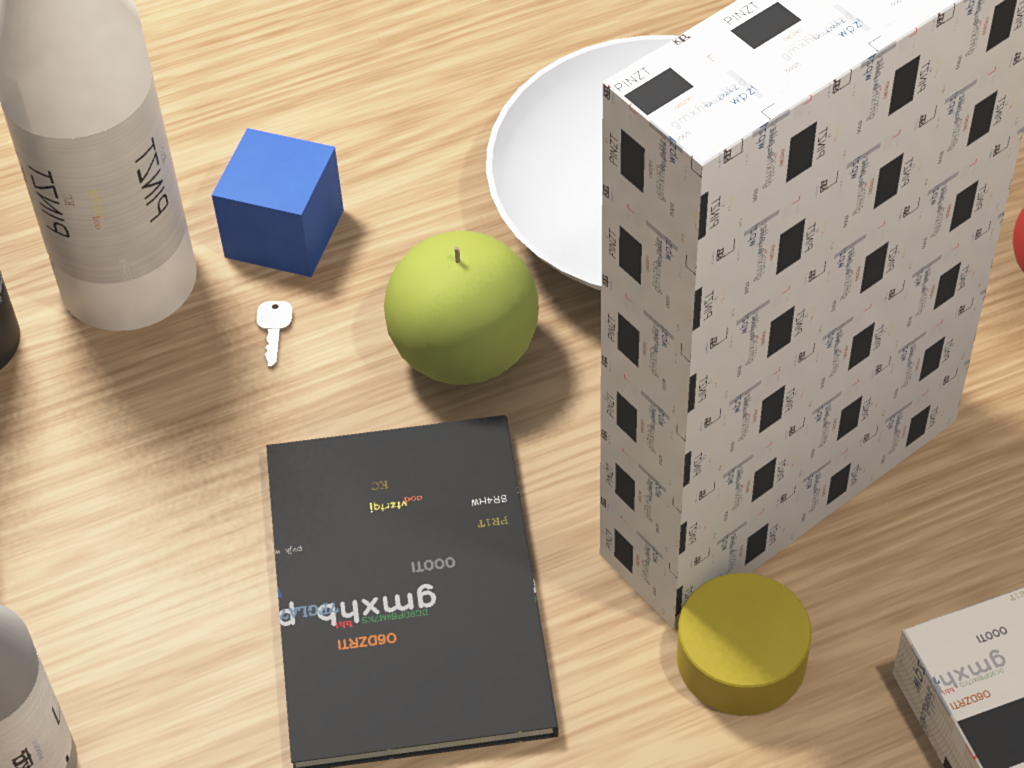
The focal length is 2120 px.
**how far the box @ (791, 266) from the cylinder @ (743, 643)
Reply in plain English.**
It comes to 21.1 centimetres.

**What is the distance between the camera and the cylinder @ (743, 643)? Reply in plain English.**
It's about 99.1 centimetres away.

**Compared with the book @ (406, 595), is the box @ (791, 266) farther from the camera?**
nope

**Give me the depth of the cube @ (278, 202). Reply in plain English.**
Looks like 113.6 centimetres.

